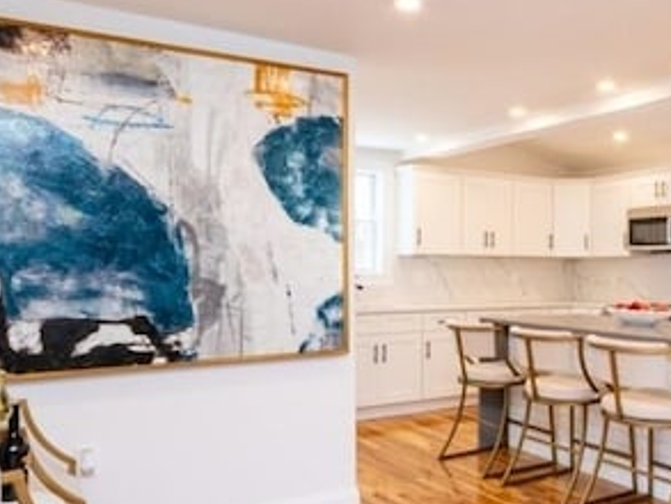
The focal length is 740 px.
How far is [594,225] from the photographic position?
677 centimetres

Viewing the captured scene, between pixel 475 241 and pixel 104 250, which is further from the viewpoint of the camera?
pixel 475 241

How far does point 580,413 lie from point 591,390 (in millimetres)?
552

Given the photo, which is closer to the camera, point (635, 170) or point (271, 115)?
point (271, 115)

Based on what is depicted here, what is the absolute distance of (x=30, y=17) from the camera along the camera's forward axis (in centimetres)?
328

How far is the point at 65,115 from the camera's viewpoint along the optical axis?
10.7ft

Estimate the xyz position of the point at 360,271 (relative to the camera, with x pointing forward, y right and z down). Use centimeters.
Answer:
(663, 25, 18)

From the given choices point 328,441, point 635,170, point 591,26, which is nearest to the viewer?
point 591,26

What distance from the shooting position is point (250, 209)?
361 cm

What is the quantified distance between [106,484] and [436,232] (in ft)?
12.7

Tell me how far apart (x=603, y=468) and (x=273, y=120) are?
8.72ft

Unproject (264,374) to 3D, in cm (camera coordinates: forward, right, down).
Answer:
(368, -32, 60)

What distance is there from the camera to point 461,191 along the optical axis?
6647 mm

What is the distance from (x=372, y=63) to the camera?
4020 mm

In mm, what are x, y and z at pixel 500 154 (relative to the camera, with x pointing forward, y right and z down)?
(7020, 1611, -946)

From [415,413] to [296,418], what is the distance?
2.83m

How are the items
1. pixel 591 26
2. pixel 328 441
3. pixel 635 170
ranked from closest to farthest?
pixel 591 26, pixel 328 441, pixel 635 170

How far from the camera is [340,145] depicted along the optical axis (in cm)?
383

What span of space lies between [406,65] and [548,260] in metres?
3.98

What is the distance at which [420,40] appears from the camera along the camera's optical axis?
11.7 ft

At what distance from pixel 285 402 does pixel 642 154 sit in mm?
4395

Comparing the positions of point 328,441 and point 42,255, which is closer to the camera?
point 42,255

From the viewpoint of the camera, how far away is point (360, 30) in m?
3.49
